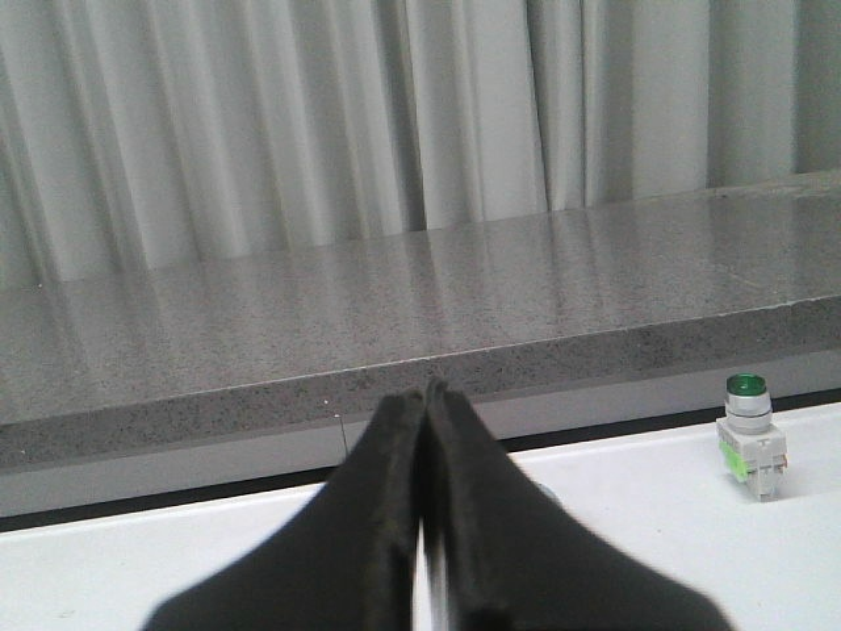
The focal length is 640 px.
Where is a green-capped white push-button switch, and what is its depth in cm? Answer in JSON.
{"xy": [750, 435], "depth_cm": 43.2}
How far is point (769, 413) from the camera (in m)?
0.431
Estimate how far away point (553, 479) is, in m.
0.506
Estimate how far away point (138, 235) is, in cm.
114.7
